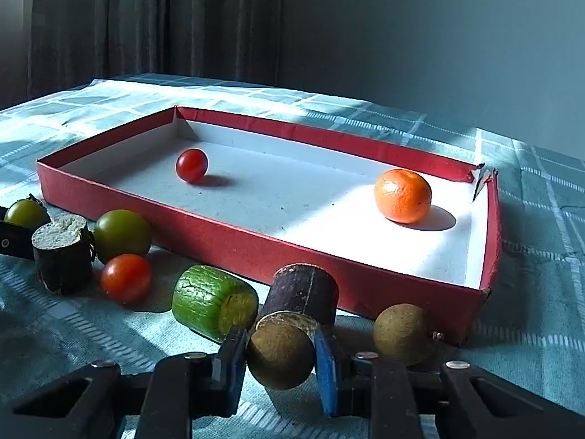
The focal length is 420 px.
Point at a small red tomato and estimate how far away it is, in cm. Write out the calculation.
Pixel: (126, 272)
Edge pixels: (125, 253), (125, 304)
Span in the image = 304 - 253 = 51 px
Physical span ≈ 2.7 cm
Depth = focal length · physical span / span in the image = 420 · 2.7 / 51 = 22.2 cm
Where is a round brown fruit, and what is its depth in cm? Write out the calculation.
Pixel: (279, 351)
Edge pixels: (280, 323), (280, 390)
Span in the image = 390 - 323 = 67 px
Physical span ≈ 2.1 cm
Depth = focal length · physical span / span in the image = 420 · 2.1 / 67 = 13.2 cm
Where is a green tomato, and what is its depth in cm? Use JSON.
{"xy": [120, 232], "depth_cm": 22.5}
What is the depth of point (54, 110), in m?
0.544
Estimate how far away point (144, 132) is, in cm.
39.1
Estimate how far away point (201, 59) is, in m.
1.125
